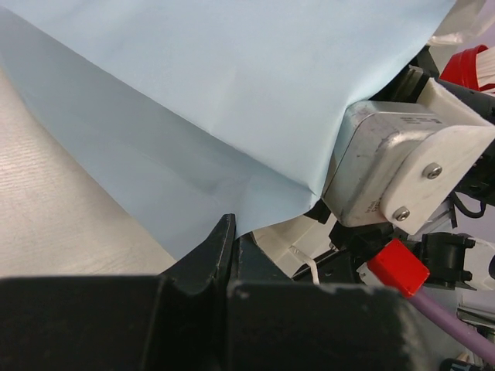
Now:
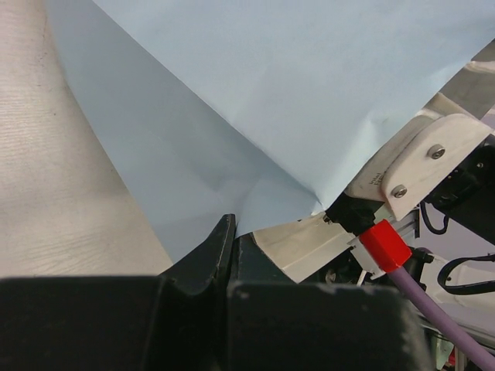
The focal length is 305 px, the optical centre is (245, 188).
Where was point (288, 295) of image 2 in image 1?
on the gripper
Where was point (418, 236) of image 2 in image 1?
[455, 225]
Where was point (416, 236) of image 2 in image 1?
[453, 226]
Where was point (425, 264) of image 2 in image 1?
[467, 250]
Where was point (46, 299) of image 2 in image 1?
on the gripper
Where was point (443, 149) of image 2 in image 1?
moved
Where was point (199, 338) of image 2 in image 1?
on the gripper
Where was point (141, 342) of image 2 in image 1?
on the gripper
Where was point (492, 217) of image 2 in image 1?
out of view
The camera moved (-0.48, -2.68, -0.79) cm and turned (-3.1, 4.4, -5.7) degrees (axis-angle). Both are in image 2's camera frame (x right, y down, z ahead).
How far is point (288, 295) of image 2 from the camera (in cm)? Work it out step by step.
Match in image 1: it moves with the camera, so can't triangulate
Estimated depth ≈ 3.2 cm
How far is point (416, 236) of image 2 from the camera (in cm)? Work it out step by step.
Match in image 1: (453, 226)
Lens distortion: small
Corrected for the turn = (453, 226) rotated by (3.1, -4.4, 5.7) degrees = (415, 226)
Disparity in y = 226 - 236 = -10 px
Pixels from centre = 226 - 188 = 38 px
Depth = (focal length × move down - pixels from centre × move ahead) / disparity = (305 × (-2.68) - 38 × (-0.79)) / (-10) = (-817.4 - (-30.02)) / (-10) = -787.38 / (-10) = 78.7 cm
